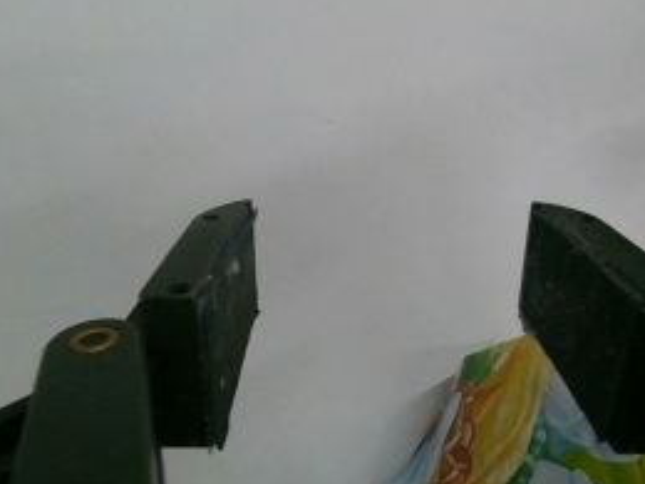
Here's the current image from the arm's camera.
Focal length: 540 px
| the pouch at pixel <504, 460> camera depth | 134 mm. |
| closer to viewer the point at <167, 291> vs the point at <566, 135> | The point at <167, 291>. |
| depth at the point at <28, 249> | 159 mm. |
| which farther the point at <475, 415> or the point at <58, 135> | The point at <58, 135>. |
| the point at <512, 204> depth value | 255 mm. |
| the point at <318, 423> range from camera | 171 mm. |
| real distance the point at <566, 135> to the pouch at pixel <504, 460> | 221 mm. |
